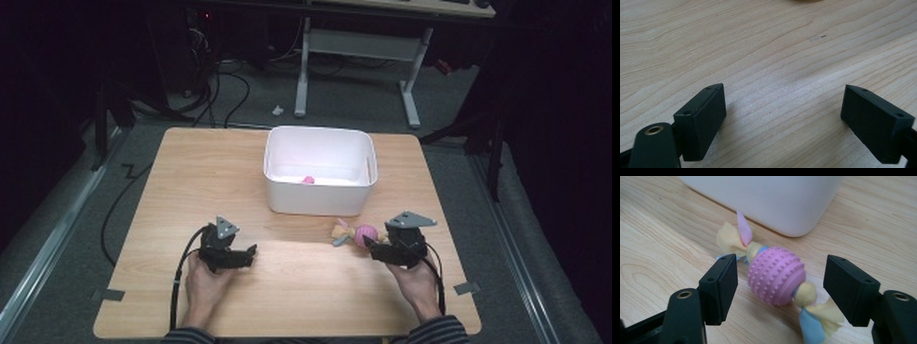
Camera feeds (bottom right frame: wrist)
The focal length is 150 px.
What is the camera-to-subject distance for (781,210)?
170 millimetres

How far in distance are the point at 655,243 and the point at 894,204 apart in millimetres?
385

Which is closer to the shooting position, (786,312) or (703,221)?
(786,312)

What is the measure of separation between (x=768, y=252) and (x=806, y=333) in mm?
76

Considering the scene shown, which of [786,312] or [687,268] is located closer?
[786,312]

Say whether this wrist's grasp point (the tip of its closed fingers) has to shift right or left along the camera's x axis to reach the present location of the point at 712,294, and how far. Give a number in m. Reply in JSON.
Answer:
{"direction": "left", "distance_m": 0.034}

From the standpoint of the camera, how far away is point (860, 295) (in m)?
0.068

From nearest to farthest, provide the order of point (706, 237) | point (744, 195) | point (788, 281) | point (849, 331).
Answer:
1. point (788, 281)
2. point (849, 331)
3. point (744, 195)
4. point (706, 237)

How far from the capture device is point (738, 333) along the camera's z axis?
0.498ft

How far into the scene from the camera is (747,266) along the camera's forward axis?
19.0cm

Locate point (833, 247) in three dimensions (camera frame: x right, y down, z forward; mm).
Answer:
(92, -18, 212)

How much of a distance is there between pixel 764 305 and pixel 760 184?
0.128m

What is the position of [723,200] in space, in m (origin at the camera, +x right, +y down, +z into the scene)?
(-0.065, -0.085, 0.219)

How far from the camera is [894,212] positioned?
0.257 meters

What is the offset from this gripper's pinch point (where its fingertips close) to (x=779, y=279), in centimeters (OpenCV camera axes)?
(0.0, 0.9, 1.4)

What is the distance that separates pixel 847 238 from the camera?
0.729 ft

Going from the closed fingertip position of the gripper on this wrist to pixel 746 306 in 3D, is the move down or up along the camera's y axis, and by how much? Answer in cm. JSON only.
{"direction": "down", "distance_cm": 4.4}

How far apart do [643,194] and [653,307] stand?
0.654 feet

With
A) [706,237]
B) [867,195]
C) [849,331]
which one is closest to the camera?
[849,331]

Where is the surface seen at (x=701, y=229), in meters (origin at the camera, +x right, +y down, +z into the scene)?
(-0.095, -0.044, 0.217)

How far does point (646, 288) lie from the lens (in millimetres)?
170

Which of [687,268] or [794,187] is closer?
[794,187]

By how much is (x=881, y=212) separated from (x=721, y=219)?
262 mm

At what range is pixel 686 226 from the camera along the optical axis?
217 mm

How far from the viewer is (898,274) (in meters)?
0.194

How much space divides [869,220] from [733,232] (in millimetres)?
218

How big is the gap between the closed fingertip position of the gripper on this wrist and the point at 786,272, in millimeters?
16
